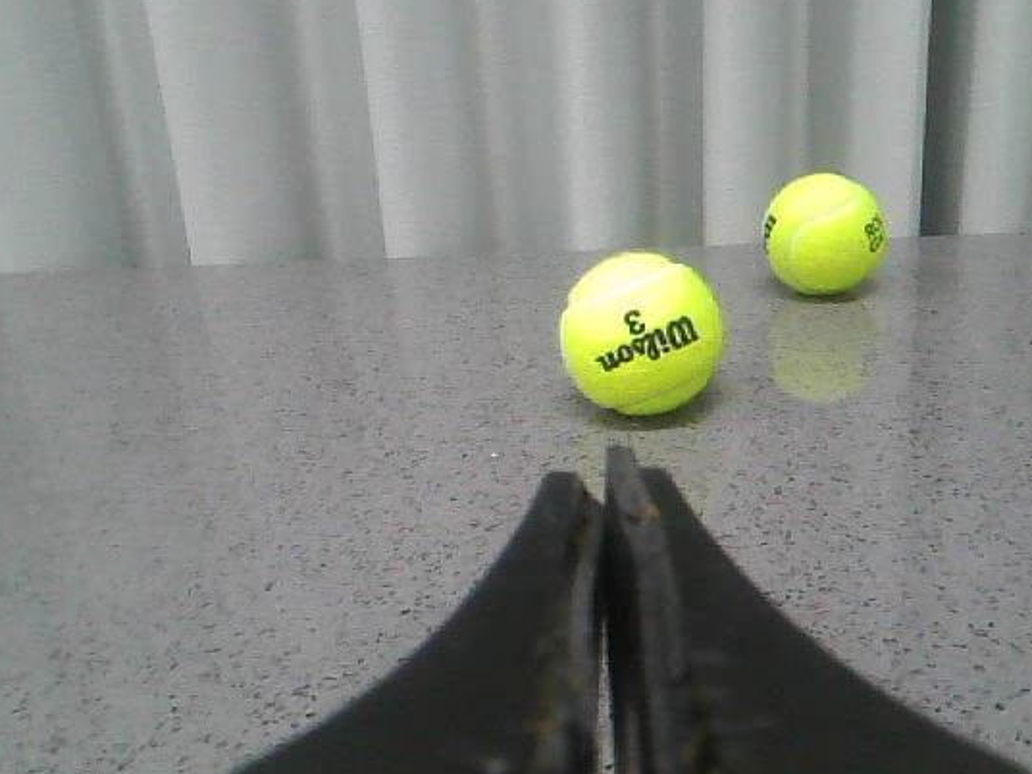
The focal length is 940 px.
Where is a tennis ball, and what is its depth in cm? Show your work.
Location: (640, 320)
Endpoints: (561, 334), (722, 334)
Apparent span = 722 − 561 = 161 px
True span ≈ 6.6 cm
Distance from the camera = focal length × true span / apparent span = 940 × 6.6 / 161 = 38.5 cm
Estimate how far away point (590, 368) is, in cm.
37.5
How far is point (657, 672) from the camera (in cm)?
8.1
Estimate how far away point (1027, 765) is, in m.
0.212
